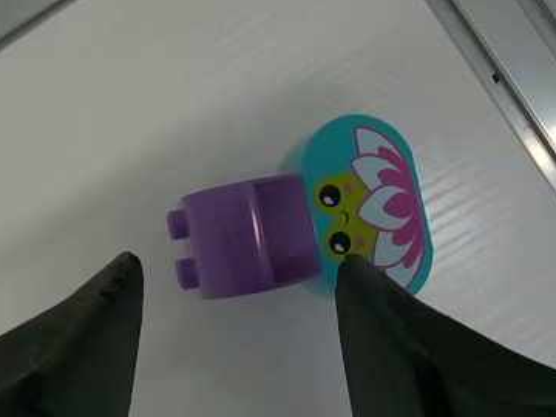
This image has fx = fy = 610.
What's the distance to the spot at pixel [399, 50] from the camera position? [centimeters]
23 centimeters
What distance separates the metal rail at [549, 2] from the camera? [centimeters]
24 centimeters
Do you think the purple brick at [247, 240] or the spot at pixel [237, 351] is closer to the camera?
the purple brick at [247, 240]
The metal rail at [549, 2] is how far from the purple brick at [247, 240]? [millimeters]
159 millimeters
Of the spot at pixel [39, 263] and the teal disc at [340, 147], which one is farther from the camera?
the spot at pixel [39, 263]
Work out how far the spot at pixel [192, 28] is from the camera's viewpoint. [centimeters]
24 centimeters
